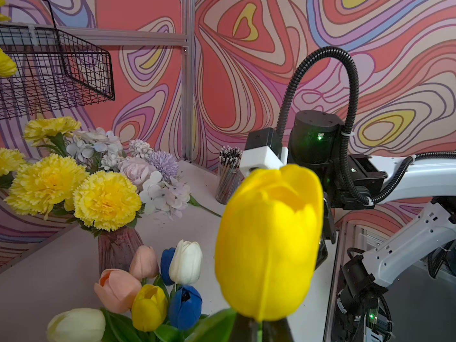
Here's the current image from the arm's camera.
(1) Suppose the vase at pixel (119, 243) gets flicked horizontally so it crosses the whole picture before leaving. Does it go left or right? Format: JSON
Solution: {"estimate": "right"}
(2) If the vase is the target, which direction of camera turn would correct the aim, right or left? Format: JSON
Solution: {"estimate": "left"}
